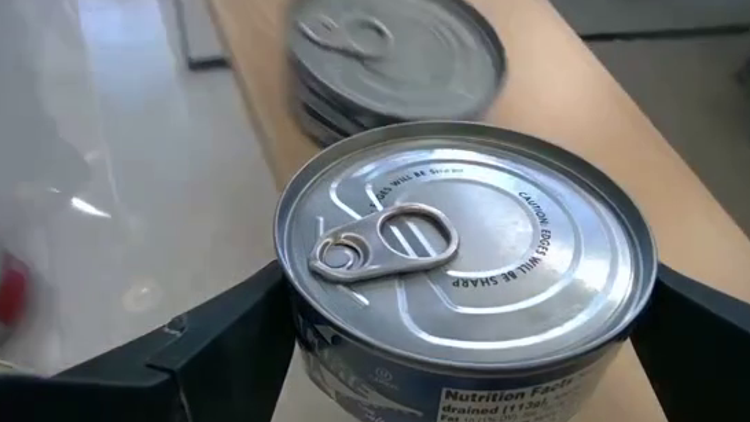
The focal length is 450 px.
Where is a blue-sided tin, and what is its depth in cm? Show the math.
Position in the image: (467, 250)
Edge pixels: (291, 182), (602, 369)
Span in the image = √((602 − 291)² + (369 − 182)²) = 363 px
Actual span ≈ 7.7 cm
Depth = focal length × actual span ÷ span in the image = 450 × 7.7 ÷ 363 = 9.5 cm
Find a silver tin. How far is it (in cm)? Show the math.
Position in the image: (394, 48)
Edge pixels: (289, 46), (502, 46)
Span in the image = 502 − 289 = 213 px
Actual span ≈ 8.4 cm
Depth = focal length × actual span ÷ span in the image = 450 × 8.4 ÷ 213 = 17.7 cm
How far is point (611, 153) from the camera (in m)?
0.22
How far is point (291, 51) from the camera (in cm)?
15.5
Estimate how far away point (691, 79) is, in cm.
229.4
